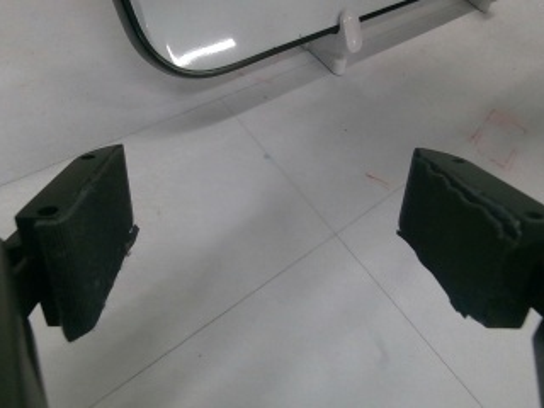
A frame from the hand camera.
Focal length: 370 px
<question>Pixel x=4, y=286 and pixel x=247, y=135: how much farther off is the second one (centimetres)?</question>
<answer>Just about 12.6 cm.</answer>
<question>Pixel x=138, y=250 and pixel x=277, y=226: how much farther off is the second one (centimetres)?</question>
<answer>Just about 2.1 cm.</answer>
<question>Pixel x=114, y=56 and pixel x=514, y=80: how much farther off is the second one (centimetres)?</question>
<answer>Just about 7.8 cm.</answer>
<question>the depth at pixel x=529, y=119 (centimetres)?</question>
<answer>I'd say 24.8 cm.</answer>
